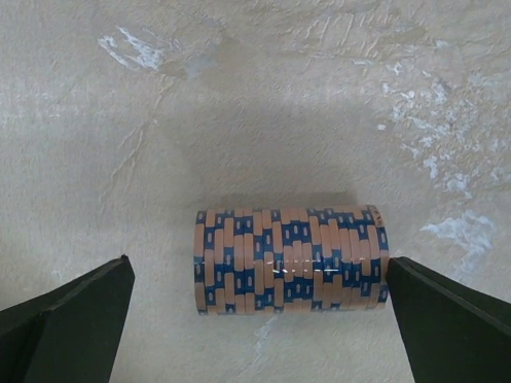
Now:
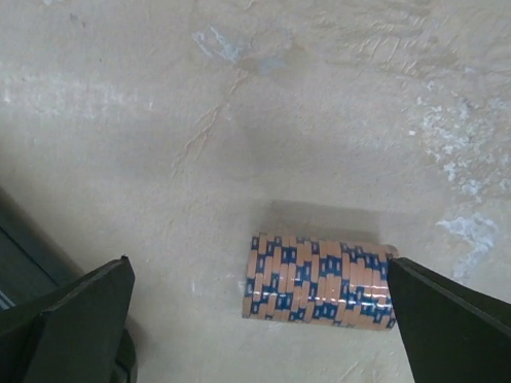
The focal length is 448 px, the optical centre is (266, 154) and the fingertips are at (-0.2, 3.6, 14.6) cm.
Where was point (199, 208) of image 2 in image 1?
[140, 246]
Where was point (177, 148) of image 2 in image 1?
[102, 180]
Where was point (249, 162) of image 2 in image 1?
[190, 185]
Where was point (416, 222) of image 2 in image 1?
[398, 231]
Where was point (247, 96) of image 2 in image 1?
[176, 107]
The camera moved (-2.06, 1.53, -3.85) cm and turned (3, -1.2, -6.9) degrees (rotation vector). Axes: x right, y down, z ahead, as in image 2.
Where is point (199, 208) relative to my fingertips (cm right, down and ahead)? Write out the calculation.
In image 1: (140, 246)
Lens distortion: small
With the camera's turn undone = (140, 246) rotated by (-3, 1.2, 6.9) degrees = (137, 255)
Parallax in x = 137 - 199 = -62 px
Pixels from centre = 137 - 266 = -129 px
Depth = (focal length * move right - pixels from centre * move ahead) / parallax = (448 * (-2.06) - (-129) * (-3.85)) / (-62) = (-922.88 - 496.65) / (-62) = -1419.53 / (-62) = 22.9 cm
Right of the camera = (x - centre x) * depth / focal length = (199 - 266) * 22.9 / 448 = -3.4 cm
Down from the camera = (y - centre y) * depth / focal length = (208 - 154) * 22.9 / 448 = 2.8 cm
From the fingertips = (right, down, depth) - fingertips = (-3.4, 2.8, 22.9) - (-0.2, 3.6, 14.6) = (-3.2, -0.8, 8.3) cm
Between the fingers? no
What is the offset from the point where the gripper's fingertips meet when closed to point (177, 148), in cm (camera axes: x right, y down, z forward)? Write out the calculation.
In image 1: (102, 180)
Lens distortion: small
With the camera's turn undone = (102, 180) rotated by (-3, 1.2, 6.9) degrees = (109, 184)
Parallax in x = 109 - 177 = -68 px
Pixels from centre = 109 - 266 = -157 px
Depth = (focal length * move right - pixels from centre * move ahead) / parallax = (448 * (-2.06) - (-157) * (-3.85)) / (-68) = (-922.88 - 604.45) / (-68) = -1527.33 / (-68) = 22.5 cm
Right of the camera = (x - centre x) * depth / focal length = (177 - 266) * 22.5 / 448 = -4.5 cm
Down from the camera = (y - centre y) * depth / focal length = (148 - 154) * 22.5 / 448 = -0.3 cm
From the fingertips = (right, down, depth) - fingertips = (-4.5, -0.3, 22.5) - (-0.2, 3.6, 14.6) = (-4.3, -3.9, 7.9) cm
Between the fingers? no
